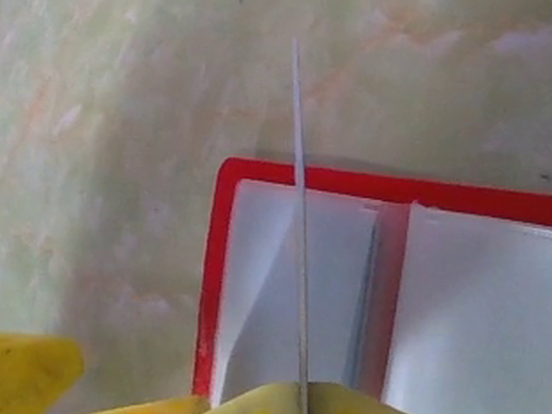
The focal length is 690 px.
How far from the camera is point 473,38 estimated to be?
0.15 metres

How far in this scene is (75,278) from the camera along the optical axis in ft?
0.96

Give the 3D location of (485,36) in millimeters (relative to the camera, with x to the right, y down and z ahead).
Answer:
(47, -38, 151)

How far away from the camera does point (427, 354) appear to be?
148 millimetres

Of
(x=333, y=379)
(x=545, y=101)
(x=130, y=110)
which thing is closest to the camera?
(x=545, y=101)

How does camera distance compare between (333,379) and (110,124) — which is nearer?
(333,379)

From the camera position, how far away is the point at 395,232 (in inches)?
6.18

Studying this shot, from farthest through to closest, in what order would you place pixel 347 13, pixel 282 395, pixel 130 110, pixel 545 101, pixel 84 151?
1. pixel 84 151
2. pixel 130 110
3. pixel 347 13
4. pixel 545 101
5. pixel 282 395

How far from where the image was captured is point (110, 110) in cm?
29.0

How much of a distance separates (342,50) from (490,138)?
0.06m

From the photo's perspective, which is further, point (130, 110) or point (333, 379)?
point (130, 110)

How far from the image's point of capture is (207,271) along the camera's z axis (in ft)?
0.70

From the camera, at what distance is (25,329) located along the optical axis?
1.070ft

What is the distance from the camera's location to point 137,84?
275 millimetres

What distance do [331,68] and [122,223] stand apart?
117mm

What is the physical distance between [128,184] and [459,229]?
0.16 meters

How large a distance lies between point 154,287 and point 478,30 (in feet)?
0.47

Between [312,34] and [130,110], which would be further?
[130,110]

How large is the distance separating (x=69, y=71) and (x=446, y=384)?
25.1 cm

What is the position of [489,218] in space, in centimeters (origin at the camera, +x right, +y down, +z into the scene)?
(4.4, 0.2, 14.0)

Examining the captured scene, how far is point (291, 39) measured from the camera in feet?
0.67

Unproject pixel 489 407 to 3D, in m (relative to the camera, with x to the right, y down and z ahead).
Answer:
(0.041, 0.039, 0.136)
